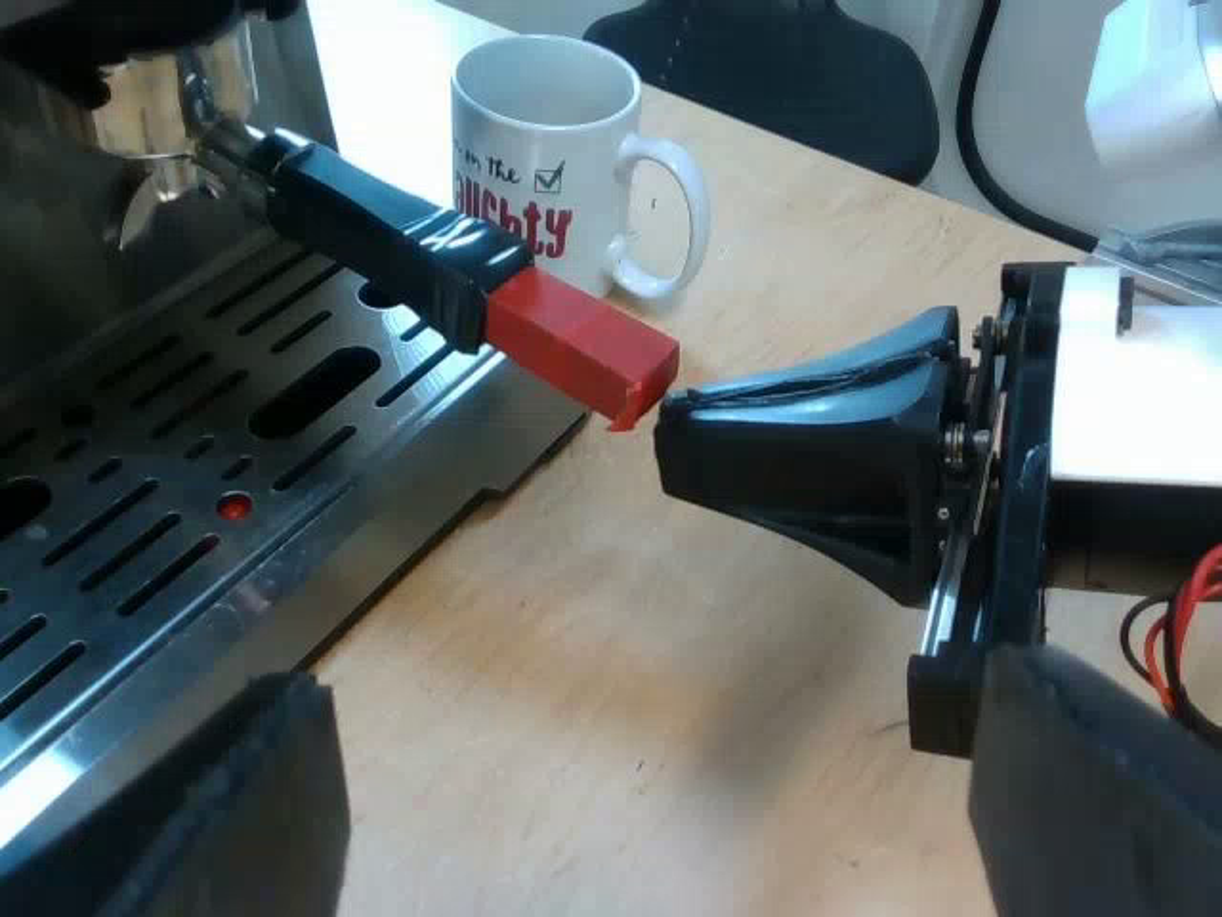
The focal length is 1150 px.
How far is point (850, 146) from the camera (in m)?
1.021
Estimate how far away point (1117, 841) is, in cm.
9.1
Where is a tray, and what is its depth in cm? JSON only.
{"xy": [172, 556], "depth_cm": 34.5}
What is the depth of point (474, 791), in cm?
36.3
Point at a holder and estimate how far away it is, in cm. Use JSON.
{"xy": [191, 136], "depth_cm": 31.7}
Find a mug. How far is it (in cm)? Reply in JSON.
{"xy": [554, 153], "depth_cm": 47.2}
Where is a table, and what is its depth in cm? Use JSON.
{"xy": [631, 629], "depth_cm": 41.3}
